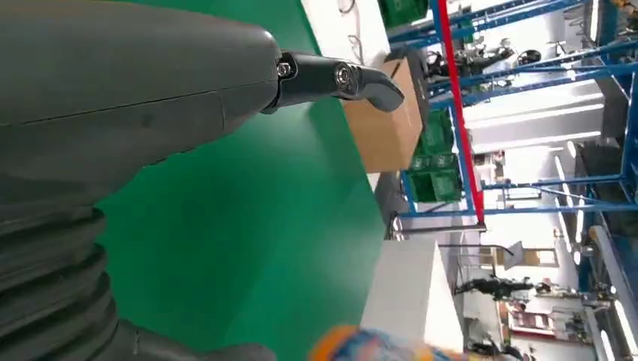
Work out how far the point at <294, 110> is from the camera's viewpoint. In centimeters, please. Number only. 61.7
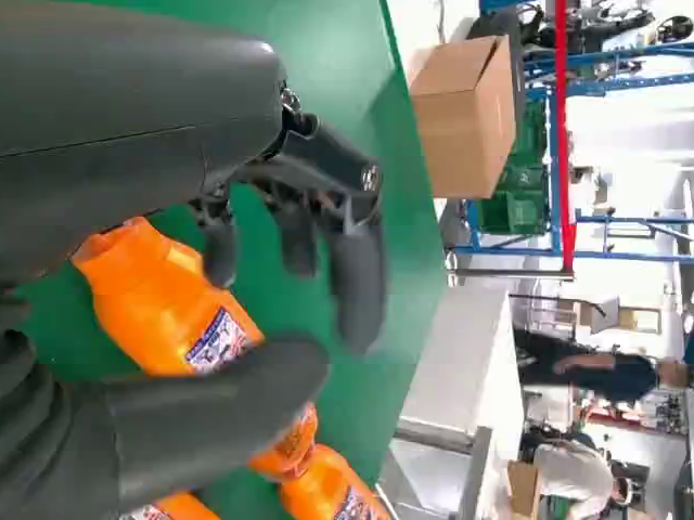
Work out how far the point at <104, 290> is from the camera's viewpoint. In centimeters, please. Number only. 28.5
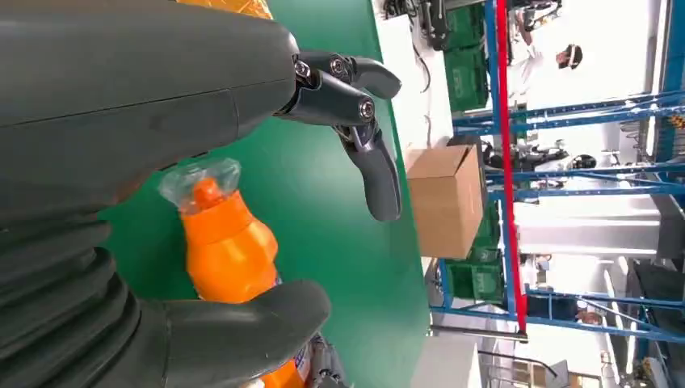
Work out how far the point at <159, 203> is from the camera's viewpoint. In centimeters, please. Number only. 29.1
